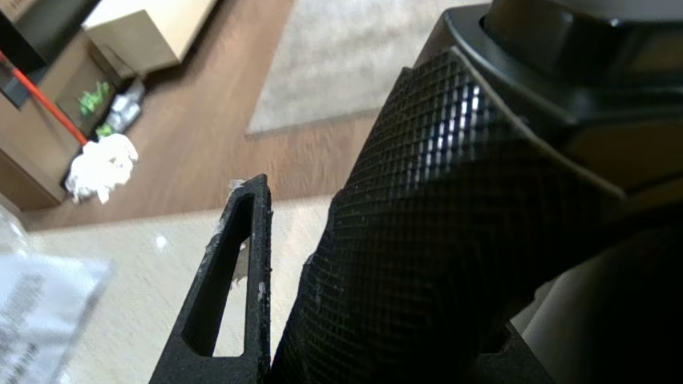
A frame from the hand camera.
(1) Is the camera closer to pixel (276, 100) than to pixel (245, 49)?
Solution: Yes
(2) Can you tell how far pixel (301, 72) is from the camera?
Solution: About 7.4 feet
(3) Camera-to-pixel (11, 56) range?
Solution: About 7.1 feet
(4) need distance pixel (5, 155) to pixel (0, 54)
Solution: About 1.4 feet
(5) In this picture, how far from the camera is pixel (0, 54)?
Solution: About 6.8 feet
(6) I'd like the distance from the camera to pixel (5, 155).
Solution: About 6.8 feet
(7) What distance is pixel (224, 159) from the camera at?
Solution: About 6.8 feet
